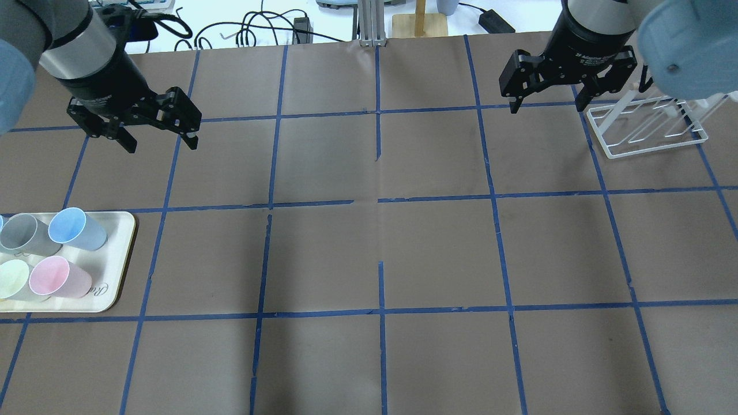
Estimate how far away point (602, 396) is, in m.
0.709
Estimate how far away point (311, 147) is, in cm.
95.1
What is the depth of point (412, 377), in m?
0.734
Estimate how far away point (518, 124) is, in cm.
94.6
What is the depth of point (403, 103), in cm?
98.7
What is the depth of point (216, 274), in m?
0.836
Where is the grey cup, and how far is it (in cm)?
(25, 235), 82.4 cm
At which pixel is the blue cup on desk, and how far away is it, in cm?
(447, 7), 117.9 cm
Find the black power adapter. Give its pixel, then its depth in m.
(489, 20), 1.160 m
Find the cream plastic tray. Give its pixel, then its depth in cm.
(105, 265), 85.7 cm
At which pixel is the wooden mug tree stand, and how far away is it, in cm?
(420, 24), 114.9 cm
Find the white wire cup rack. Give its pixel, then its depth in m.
(625, 128), 0.915 m
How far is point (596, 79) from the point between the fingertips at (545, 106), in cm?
7.6
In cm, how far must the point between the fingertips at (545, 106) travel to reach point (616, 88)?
8.7
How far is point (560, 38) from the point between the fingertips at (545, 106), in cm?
15.4
